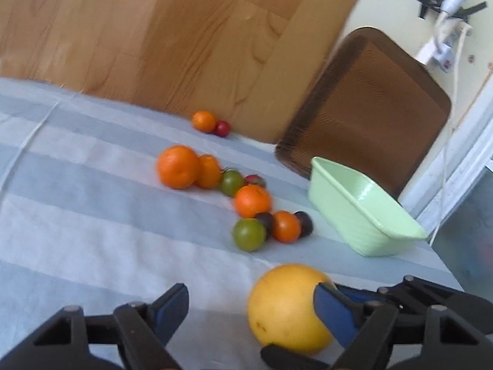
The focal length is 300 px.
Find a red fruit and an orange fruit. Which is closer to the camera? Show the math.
Red fruit: pixel (223, 129), depth ≈ 47.4 cm
Orange fruit: pixel (177, 164), depth ≈ 25.8 cm
Comparison: 25.8 < 47.4
Closer: orange fruit
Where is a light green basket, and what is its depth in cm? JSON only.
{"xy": [366, 216], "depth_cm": 32.9}
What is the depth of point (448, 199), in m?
0.637
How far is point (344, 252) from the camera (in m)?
0.346
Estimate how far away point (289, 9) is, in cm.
38.2
